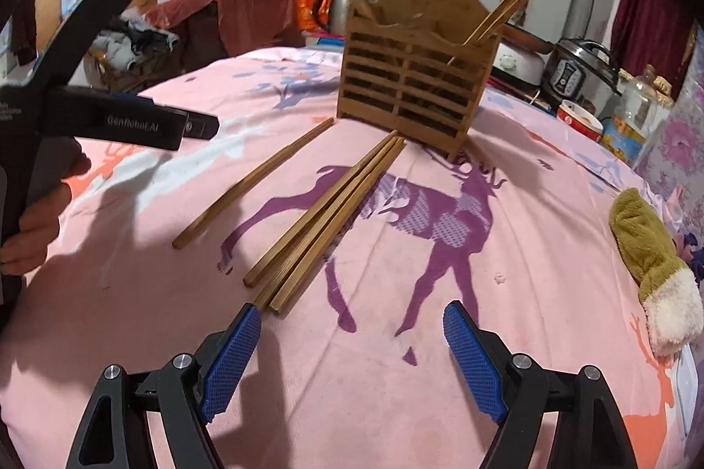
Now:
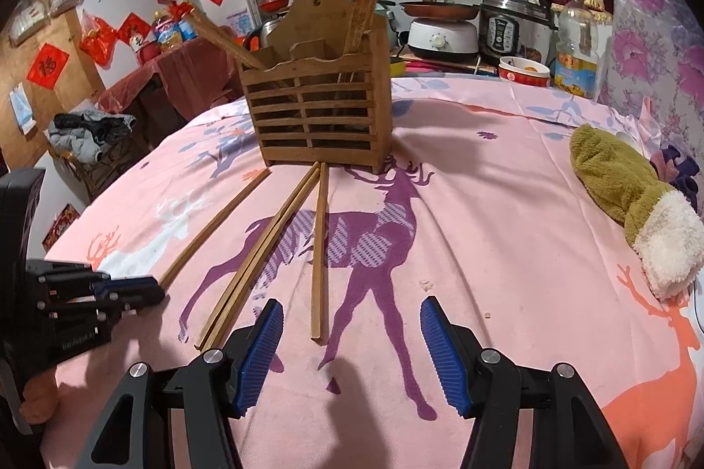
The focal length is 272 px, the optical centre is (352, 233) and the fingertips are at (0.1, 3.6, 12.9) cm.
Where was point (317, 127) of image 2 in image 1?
[410, 98]
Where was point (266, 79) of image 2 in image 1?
[376, 33]
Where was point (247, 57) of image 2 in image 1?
[363, 4]
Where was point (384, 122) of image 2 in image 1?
[470, 118]
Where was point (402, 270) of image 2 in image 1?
[478, 258]
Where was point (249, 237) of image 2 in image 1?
[322, 179]
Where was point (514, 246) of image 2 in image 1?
[564, 267]
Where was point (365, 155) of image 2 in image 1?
[446, 141]
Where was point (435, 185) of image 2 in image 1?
[506, 191]
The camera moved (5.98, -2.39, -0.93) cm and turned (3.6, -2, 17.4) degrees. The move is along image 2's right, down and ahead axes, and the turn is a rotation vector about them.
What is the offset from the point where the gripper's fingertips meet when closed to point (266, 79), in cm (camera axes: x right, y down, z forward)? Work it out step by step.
In image 1: (376, 33)
Lens distortion: too large to triangulate
Estimated depth ~ 22.8 cm
Right of the camera ~ -8.5 cm
Down from the camera ~ -15.2 cm
Offset = (right, down, depth) - fingertips = (-8.5, -15.2, 22.8) - (0.1, 3.6, 12.9) = (-8.6, -18.8, 9.9) cm
If I closed now, would that point be between the fingertips? no
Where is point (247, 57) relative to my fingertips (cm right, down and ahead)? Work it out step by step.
In image 1: (363, 4)
Lens distortion: too large to triangulate
Estimated depth ~ 21.5 cm
Right of the camera ~ -10.5 cm
Down from the camera ~ -17.6 cm
Offset = (right, down, depth) - fingertips = (-10.5, -17.6, 21.5) - (0.1, 3.6, 12.9) = (-10.6, -21.2, 8.6) cm
If I closed now, would that point be between the fingertips? no
